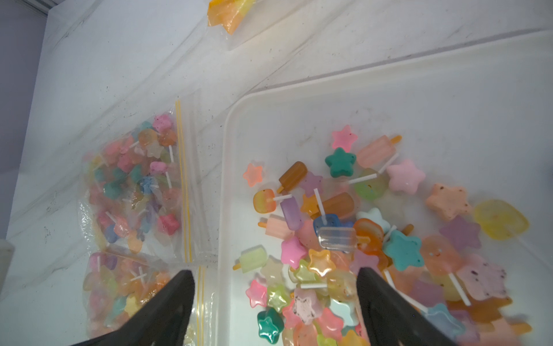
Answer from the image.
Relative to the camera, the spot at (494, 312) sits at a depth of 11.9 cm.
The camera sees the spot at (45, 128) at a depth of 39.5 cm.
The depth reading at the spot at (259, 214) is 19.0 cm.
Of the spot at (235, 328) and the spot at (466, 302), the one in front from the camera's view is the spot at (466, 302).
